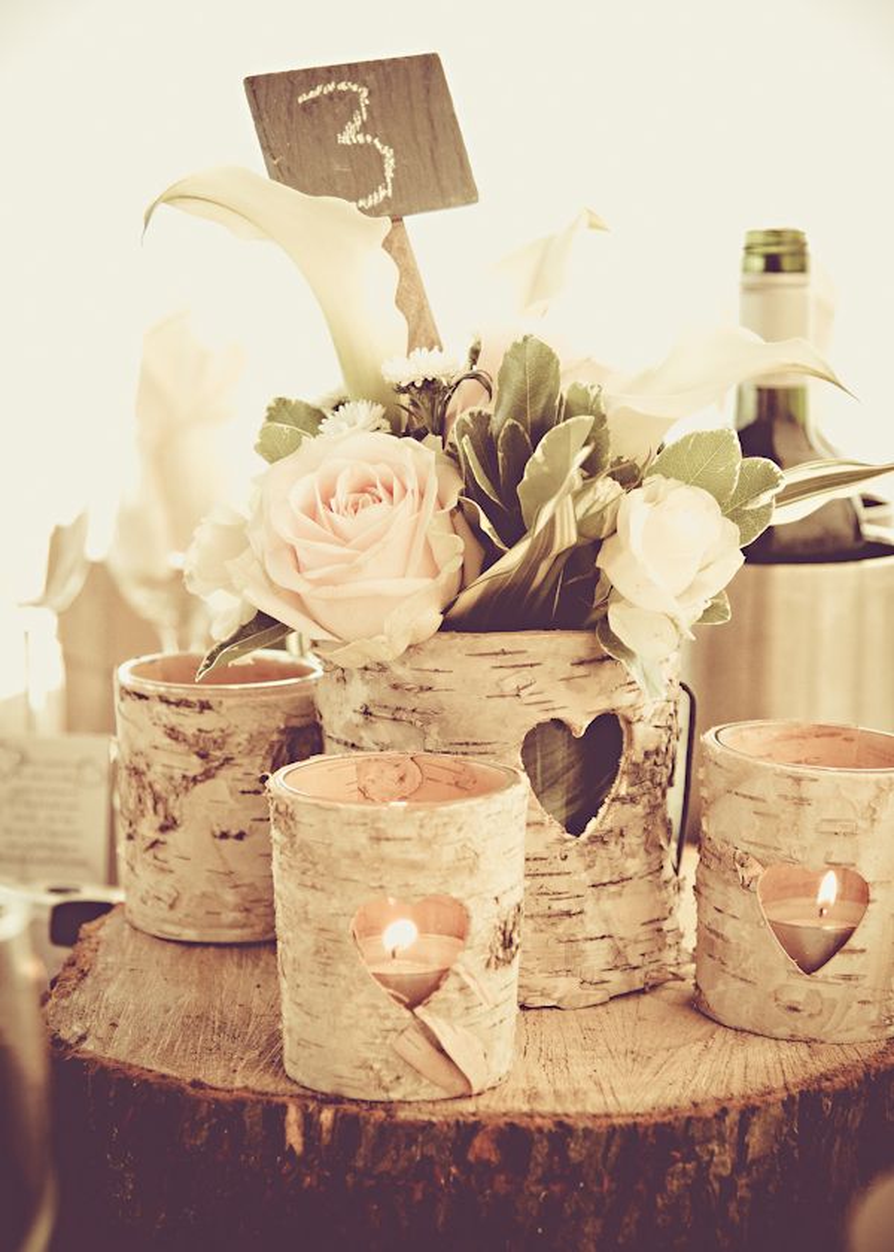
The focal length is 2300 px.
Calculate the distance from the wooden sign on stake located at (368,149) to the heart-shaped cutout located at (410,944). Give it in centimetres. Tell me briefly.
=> Around 30.7 cm, point to point.
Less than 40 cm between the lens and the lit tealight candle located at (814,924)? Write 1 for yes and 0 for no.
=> 0
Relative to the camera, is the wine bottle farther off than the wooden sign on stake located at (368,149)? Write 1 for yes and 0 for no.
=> 1
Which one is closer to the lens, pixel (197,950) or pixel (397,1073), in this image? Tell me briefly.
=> Should be pixel (397,1073).
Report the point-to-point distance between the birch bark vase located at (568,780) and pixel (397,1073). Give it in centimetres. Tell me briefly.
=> approx 13.2 cm
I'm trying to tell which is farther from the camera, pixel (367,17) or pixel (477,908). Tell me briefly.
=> Pixel (367,17) sits farther back.
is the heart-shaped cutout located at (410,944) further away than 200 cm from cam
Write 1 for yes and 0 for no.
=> 0
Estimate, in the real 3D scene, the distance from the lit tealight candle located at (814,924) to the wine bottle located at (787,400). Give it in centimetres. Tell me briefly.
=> About 29.7 cm, straight-line.
